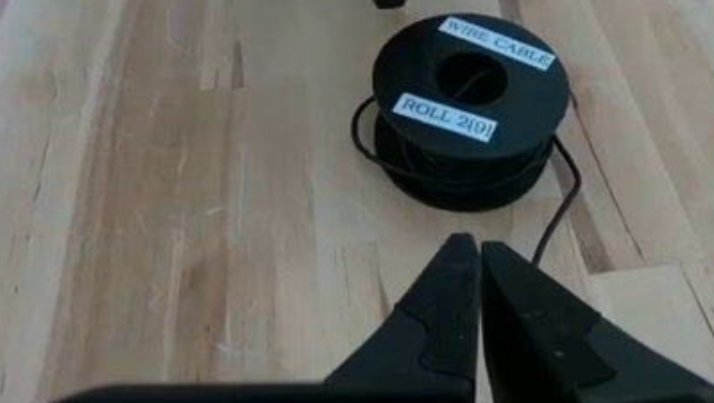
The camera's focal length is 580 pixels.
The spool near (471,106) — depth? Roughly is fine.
0.19 metres
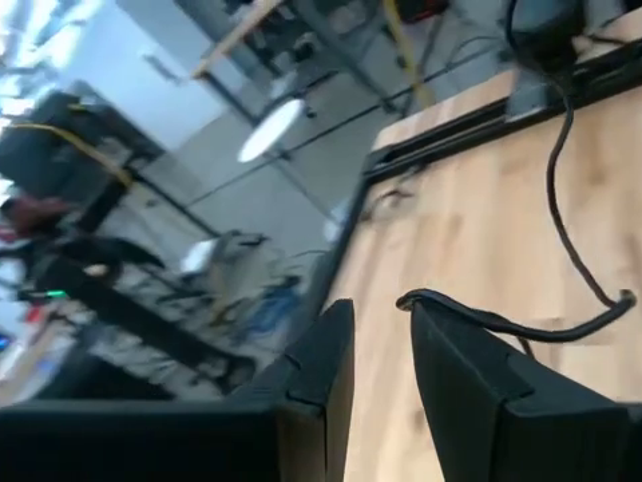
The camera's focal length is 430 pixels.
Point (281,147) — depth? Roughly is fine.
3.88 metres
